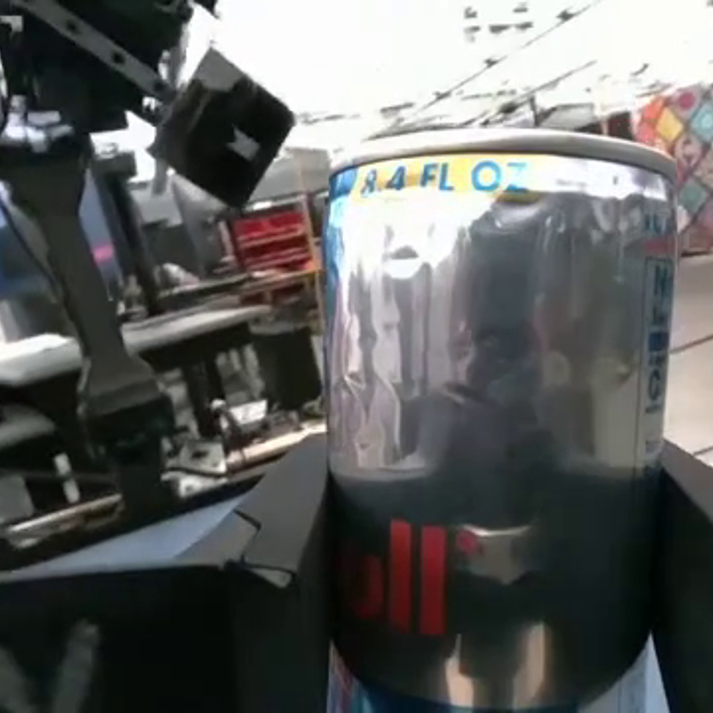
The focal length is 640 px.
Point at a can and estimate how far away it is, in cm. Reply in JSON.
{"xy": [500, 256], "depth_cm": 7.7}
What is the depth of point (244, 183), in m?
0.36
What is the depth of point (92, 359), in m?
0.62
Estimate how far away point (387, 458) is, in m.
0.08
